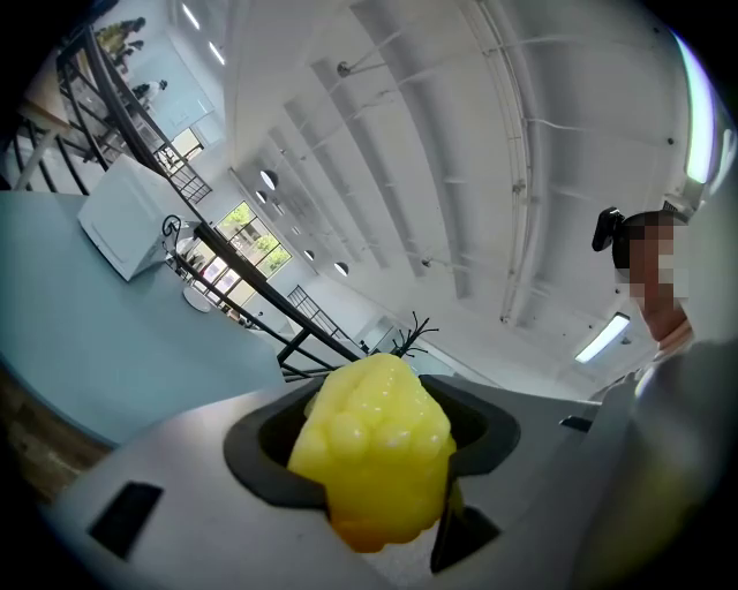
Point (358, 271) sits 277.1 inches from the camera.
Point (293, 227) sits 253.6 inches from the camera.
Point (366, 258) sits 255.1 inches from the camera.
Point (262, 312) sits 276.2 inches from the camera.
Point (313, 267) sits 316.4 inches from the camera.
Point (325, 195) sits 192.7 inches from the camera.
